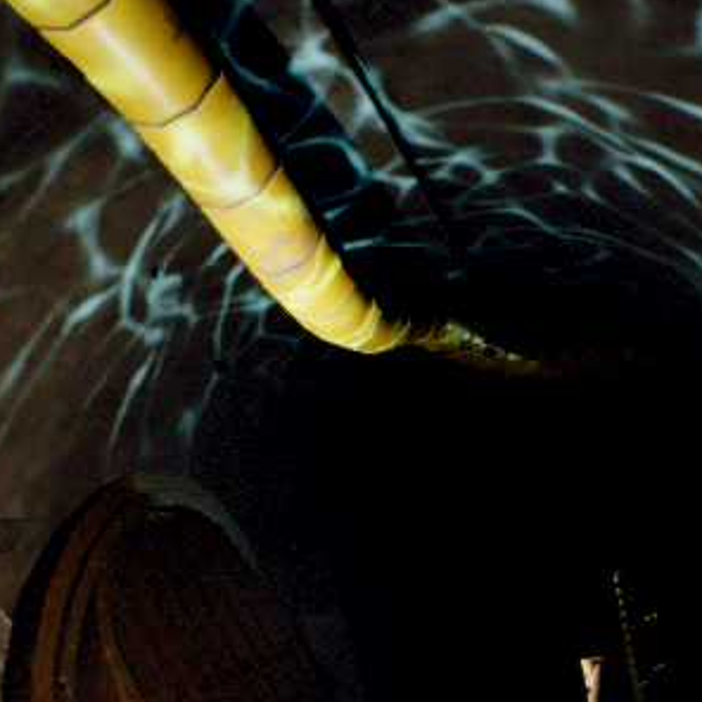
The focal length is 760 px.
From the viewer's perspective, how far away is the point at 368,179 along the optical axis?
4.37 meters

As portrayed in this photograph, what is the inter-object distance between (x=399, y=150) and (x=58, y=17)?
84.4 inches

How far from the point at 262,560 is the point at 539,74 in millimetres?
5228

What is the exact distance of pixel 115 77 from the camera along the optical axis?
8.33 feet

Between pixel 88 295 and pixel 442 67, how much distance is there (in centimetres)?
227

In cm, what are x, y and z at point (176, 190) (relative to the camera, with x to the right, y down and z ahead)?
(-95, -85, 418)

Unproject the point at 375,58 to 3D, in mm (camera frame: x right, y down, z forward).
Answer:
(112, -1315, 3539)

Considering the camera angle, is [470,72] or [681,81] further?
[470,72]

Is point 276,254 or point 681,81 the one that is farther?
point 276,254

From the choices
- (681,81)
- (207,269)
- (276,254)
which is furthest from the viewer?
(207,269)

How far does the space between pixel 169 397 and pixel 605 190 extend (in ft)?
10.5

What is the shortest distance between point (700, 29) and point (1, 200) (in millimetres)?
2945

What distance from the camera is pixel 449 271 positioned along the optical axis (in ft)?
19.5

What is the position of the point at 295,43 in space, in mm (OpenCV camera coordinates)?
(-231, -1252, 3217)

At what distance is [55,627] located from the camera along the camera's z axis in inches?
164

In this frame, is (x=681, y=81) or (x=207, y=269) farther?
(x=207, y=269)

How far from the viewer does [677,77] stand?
115 inches

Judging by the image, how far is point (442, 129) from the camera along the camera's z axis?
413cm

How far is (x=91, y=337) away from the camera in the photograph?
451 centimetres

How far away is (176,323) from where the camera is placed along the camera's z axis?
509 centimetres

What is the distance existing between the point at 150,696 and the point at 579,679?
7892mm

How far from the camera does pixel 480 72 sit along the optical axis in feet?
11.6

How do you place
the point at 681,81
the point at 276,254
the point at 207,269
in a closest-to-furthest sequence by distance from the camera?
1. the point at 681,81
2. the point at 276,254
3. the point at 207,269
